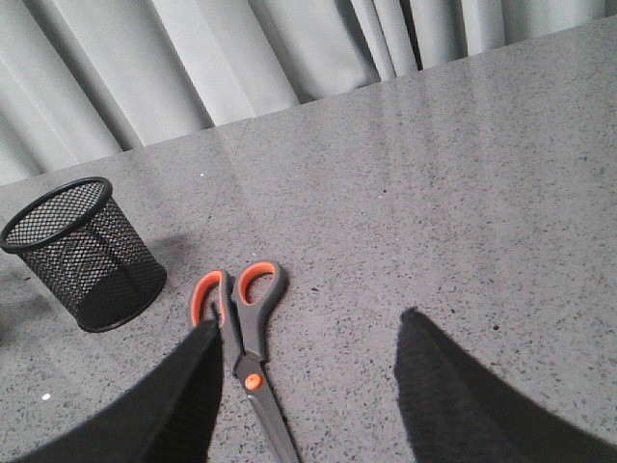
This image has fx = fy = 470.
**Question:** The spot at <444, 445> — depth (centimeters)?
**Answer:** The spot at <444, 445> sits about 8.2 centimeters away.

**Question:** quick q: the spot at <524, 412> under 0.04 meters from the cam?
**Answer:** No.

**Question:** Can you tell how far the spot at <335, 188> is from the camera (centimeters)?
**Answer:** Approximately 44.6 centimeters.

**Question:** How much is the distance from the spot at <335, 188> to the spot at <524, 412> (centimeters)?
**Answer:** Close to 38.0 centimeters.

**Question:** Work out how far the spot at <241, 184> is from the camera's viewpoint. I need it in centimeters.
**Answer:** It's 51.6 centimeters away.

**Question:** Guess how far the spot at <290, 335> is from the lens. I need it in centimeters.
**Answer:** It's 31.7 centimeters away.

